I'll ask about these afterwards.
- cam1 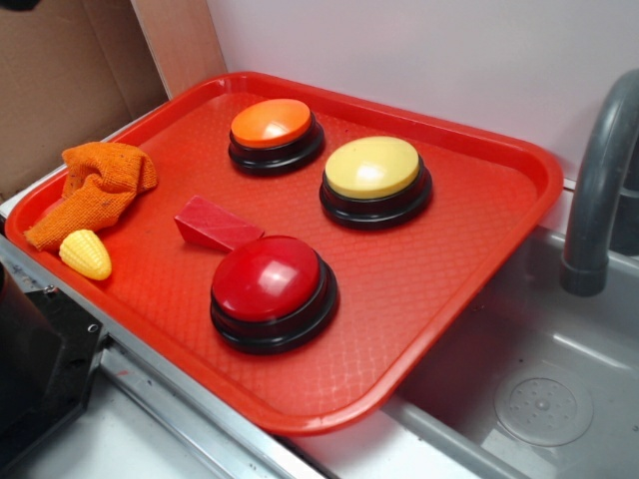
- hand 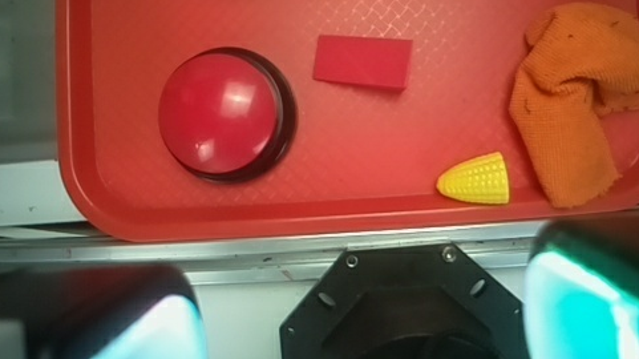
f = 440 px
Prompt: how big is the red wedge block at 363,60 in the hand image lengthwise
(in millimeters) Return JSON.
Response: {"result_mm": 62}

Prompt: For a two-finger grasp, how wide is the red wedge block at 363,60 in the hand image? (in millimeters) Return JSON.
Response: {"result_mm": 32}

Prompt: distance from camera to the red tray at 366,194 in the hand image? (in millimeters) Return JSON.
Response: {"result_mm": 288}

